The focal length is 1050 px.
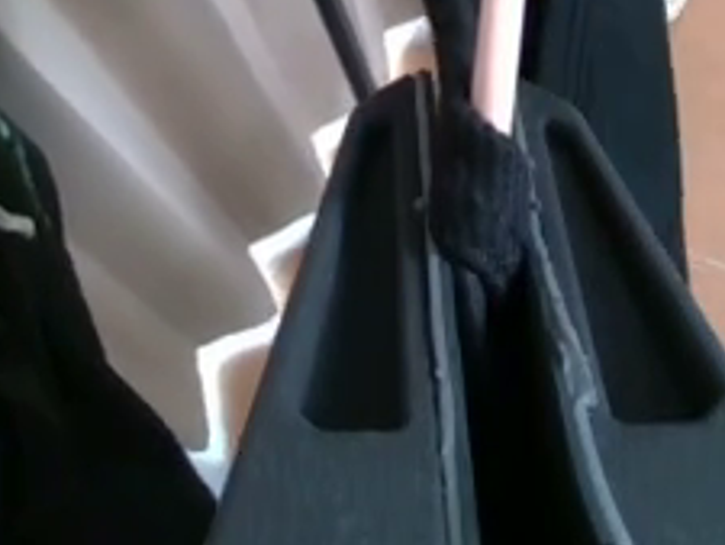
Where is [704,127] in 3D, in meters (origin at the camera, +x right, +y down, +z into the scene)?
(0.470, -0.201, 1.416)

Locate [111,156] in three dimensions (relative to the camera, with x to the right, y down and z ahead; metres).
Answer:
(-0.240, -0.112, 0.998)

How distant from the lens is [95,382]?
663 millimetres

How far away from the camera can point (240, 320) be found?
56.47 inches

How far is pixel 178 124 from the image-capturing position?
1.080 m

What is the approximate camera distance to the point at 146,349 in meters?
1.266

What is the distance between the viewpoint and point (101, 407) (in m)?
0.660

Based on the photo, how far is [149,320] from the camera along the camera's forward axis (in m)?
1.254

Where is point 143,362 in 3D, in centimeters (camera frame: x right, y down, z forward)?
(-25.9, 10.4, 126.3)

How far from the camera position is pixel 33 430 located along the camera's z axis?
467 millimetres

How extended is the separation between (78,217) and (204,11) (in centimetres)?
23.6

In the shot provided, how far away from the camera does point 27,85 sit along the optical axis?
2.767 ft

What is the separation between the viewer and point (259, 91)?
1.192 metres

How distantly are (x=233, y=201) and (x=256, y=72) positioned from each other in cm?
17.6
